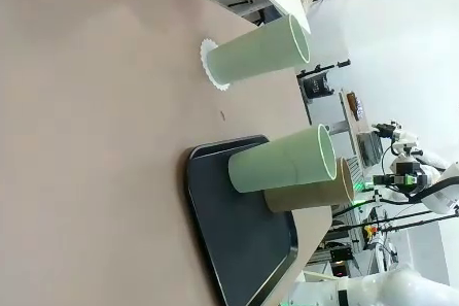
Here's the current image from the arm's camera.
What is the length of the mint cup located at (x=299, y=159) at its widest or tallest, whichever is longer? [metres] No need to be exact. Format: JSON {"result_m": 0.17}
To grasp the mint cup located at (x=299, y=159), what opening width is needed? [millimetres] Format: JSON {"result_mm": 70}
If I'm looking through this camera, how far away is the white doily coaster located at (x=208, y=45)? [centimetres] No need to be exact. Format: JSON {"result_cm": 61}
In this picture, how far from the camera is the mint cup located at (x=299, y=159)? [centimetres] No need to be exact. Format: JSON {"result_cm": 54}
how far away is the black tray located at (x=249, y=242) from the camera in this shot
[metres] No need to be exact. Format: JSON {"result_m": 0.61}
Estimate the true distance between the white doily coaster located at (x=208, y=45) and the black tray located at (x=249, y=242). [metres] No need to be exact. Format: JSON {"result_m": 0.35}
